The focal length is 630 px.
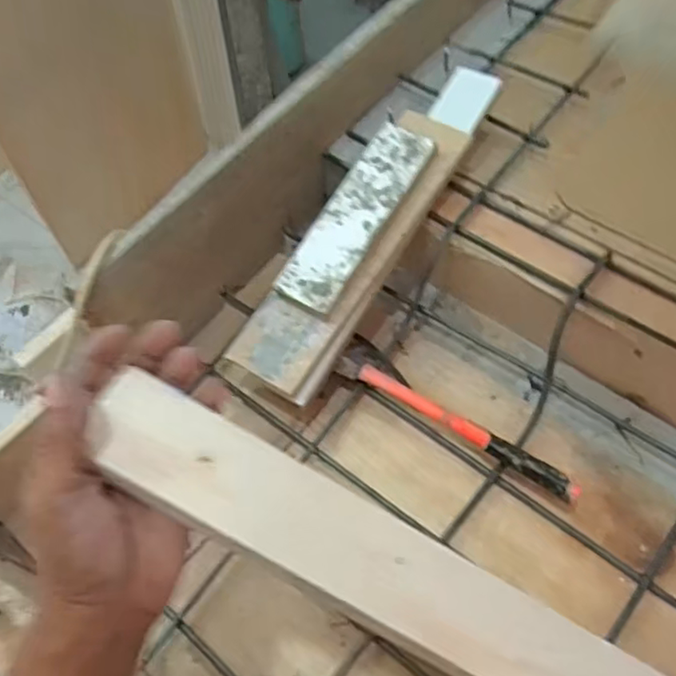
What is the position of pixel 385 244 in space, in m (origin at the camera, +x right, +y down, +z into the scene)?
(0.046, -0.091, 0.614)

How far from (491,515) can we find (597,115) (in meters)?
0.471

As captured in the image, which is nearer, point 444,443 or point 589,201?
point 444,443

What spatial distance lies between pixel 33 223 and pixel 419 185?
4.970 ft

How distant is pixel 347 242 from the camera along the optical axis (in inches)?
23.86

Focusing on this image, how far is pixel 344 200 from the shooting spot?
2.046ft

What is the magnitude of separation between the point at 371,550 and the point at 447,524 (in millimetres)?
262

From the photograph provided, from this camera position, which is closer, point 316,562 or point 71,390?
point 71,390

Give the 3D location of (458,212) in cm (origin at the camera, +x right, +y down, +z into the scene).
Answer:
(12.4, -12.9, 65.3)

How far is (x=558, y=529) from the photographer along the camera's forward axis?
578mm

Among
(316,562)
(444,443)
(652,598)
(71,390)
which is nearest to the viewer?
(71,390)

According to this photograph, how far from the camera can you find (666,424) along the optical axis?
625mm

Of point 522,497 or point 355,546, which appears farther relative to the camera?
point 522,497

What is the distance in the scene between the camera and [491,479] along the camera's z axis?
59.2 cm

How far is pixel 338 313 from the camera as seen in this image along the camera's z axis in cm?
59.9

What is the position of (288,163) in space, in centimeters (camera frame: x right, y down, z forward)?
(-5.3, -18.7, 67.9)

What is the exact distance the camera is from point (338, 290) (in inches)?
23.41

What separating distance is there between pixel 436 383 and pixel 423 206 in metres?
0.181

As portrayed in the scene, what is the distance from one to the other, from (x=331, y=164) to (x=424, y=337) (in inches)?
9.06

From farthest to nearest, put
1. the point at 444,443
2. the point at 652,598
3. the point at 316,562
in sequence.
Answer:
1. the point at 444,443
2. the point at 652,598
3. the point at 316,562

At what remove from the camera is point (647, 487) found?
0.595 m

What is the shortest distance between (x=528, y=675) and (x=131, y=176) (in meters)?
1.578

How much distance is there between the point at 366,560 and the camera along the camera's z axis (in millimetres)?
330
